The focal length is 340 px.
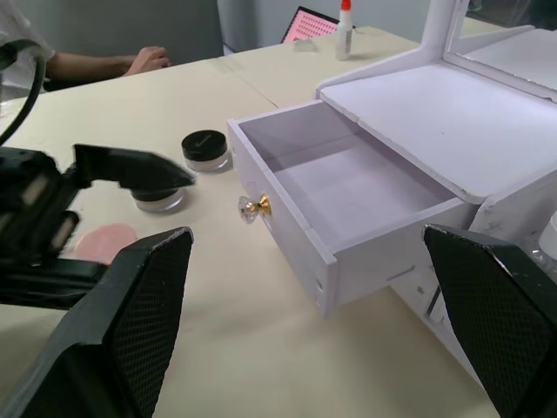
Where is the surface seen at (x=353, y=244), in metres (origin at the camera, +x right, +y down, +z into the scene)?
(0.033, 0.017, 0.151)

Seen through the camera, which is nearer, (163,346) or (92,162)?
(163,346)

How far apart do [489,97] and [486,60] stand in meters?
0.075

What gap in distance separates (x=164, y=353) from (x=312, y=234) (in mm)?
98

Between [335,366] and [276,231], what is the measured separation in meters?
0.099

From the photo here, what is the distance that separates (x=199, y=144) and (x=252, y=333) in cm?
23.6

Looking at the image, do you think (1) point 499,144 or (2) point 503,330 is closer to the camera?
(2) point 503,330

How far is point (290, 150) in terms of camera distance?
27.3 cm

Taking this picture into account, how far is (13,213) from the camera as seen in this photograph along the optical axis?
0.159 metres

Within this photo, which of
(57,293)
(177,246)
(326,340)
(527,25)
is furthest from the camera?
(527,25)

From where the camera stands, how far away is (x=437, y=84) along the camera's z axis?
268 mm

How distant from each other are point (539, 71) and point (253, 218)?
24.5cm

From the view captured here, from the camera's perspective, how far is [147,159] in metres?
0.207

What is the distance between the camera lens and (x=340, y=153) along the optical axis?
27.7cm

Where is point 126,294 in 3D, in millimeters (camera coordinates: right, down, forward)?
(-28, 17, 63)

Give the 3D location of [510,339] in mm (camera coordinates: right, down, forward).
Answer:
(45, 26, 67)

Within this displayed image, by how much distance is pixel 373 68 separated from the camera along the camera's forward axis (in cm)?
28.3

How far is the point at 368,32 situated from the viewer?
0.780 metres

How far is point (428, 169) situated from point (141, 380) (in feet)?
0.562

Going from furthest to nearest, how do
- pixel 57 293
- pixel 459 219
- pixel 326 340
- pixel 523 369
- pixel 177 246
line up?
1. pixel 326 340
2. pixel 459 219
3. pixel 57 293
4. pixel 177 246
5. pixel 523 369

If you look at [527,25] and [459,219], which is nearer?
[459,219]

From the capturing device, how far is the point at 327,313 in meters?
0.174

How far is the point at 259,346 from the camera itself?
23.9 centimetres
